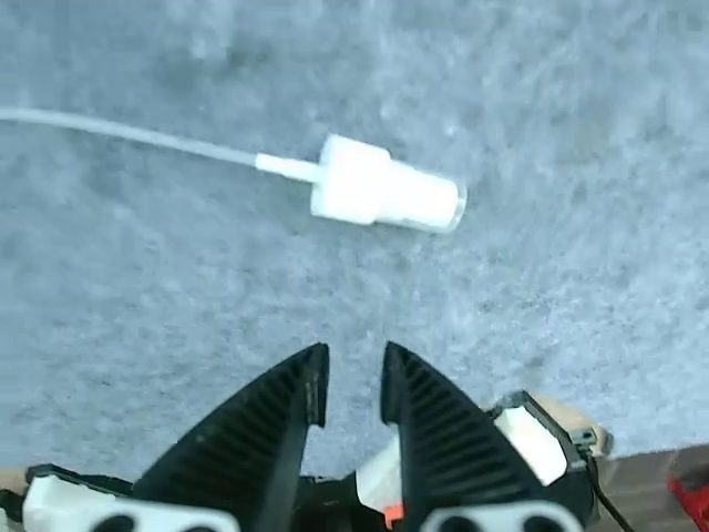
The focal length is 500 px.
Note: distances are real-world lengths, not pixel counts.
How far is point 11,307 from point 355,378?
0.128 m

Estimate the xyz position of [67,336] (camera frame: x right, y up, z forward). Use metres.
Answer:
(-0.109, -0.025, 0.182)

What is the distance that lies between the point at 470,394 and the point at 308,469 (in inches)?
3.73

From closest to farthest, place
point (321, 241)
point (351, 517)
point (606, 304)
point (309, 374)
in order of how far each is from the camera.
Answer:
point (309, 374) < point (321, 241) < point (606, 304) < point (351, 517)

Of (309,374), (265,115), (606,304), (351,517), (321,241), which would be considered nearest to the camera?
(309,374)

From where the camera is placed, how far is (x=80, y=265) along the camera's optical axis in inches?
6.40

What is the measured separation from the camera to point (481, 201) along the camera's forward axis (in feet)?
0.523

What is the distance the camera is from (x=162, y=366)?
7.77 inches

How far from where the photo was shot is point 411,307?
0.618ft

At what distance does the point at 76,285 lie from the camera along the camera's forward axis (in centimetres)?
16.8

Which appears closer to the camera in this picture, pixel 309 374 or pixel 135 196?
pixel 309 374

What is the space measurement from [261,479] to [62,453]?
198 mm

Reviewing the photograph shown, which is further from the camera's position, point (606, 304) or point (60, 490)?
point (60, 490)

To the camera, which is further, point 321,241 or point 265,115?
point 321,241

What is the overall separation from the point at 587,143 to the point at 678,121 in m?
0.027

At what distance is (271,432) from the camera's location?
0.096 m

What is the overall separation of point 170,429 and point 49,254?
10.3 centimetres

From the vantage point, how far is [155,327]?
0.183 metres

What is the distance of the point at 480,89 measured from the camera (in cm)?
13.6

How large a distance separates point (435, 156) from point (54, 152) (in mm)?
107

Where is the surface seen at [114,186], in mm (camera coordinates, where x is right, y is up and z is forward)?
(-73, 23, 146)

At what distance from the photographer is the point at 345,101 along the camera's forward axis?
13.5cm

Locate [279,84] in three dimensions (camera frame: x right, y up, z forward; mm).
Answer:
(-23, 48, 131)
